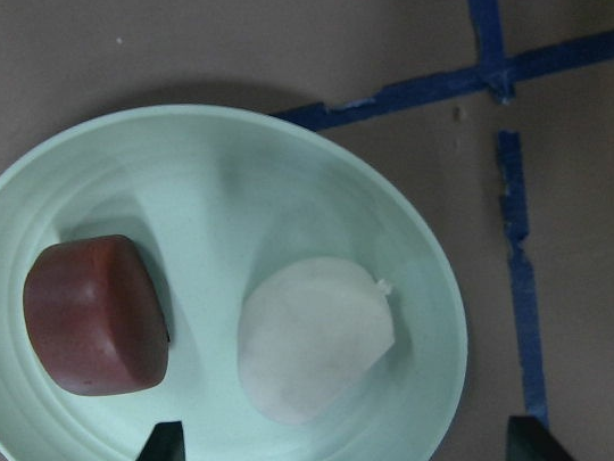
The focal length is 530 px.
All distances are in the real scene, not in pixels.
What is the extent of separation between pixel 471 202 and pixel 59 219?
0.524 ft

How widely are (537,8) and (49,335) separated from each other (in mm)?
201

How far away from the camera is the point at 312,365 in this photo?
0.197 m

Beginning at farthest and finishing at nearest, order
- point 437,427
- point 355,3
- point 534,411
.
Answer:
point 534,411
point 437,427
point 355,3

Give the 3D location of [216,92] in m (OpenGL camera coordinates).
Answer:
(-0.033, 0.050, -0.194)

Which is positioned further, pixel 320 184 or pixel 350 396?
pixel 350 396

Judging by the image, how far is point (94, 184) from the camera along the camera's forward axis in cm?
19.7

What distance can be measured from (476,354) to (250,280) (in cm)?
10.4

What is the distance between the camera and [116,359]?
0.182 m

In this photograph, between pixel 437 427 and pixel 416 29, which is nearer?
pixel 416 29

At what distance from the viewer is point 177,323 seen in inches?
8.66

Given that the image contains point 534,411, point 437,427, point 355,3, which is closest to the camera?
point 355,3

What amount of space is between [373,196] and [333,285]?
0.041 metres

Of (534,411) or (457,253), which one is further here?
(534,411)

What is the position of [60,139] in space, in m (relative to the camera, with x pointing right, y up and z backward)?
(-0.080, 0.029, -0.171)

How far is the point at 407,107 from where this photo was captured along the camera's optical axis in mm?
195

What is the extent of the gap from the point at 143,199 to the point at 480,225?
0.433 feet

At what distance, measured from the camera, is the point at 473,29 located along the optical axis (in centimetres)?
18.6

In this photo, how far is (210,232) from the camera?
207 mm

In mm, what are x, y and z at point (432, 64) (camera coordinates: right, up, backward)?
(45, 59, -190)

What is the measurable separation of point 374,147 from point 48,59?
0.403 ft

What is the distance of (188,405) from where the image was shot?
0.764ft

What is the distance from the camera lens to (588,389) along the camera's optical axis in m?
0.235
